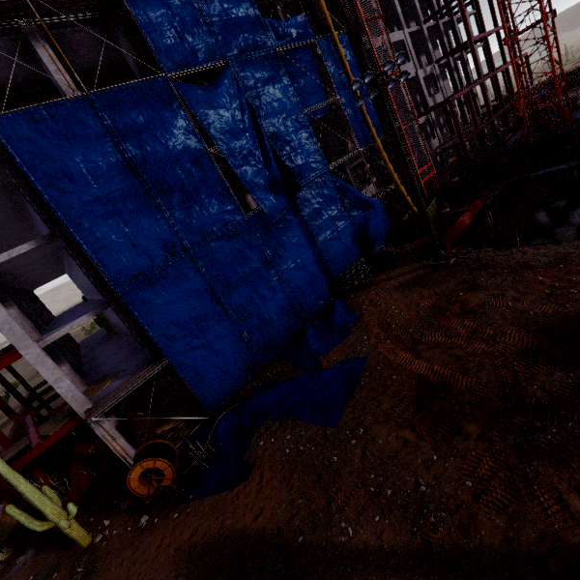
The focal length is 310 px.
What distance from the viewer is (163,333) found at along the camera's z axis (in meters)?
15.4

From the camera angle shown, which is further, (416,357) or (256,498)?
(416,357)

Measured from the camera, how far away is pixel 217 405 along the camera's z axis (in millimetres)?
16879

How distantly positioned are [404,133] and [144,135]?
2041cm

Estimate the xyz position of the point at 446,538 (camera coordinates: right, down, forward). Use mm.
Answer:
(3699, 5893, 7338)

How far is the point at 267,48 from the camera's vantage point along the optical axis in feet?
63.1

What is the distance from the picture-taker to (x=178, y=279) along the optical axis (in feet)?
52.0

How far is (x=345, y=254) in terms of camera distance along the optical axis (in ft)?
74.9

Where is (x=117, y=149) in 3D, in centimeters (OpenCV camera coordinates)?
(-801, -653, 1437)

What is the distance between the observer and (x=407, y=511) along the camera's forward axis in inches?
327

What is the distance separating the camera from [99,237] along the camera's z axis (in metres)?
13.9

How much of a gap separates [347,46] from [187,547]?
3118 centimetres

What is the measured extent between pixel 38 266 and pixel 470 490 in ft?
82.7

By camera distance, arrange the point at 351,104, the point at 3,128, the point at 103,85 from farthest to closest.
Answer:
the point at 351,104
the point at 103,85
the point at 3,128

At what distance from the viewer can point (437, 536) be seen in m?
7.46

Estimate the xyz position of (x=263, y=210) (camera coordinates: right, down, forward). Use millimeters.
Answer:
(-1571, -4730, 18325)

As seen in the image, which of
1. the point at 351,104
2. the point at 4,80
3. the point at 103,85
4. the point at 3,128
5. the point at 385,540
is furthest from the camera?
the point at 351,104

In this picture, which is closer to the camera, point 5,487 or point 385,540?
point 385,540

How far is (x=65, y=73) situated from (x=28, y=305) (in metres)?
16.6

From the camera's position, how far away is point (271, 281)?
19.1 m

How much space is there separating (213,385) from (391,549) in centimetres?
1135

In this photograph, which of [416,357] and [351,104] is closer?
[416,357]

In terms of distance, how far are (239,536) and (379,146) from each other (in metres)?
25.6
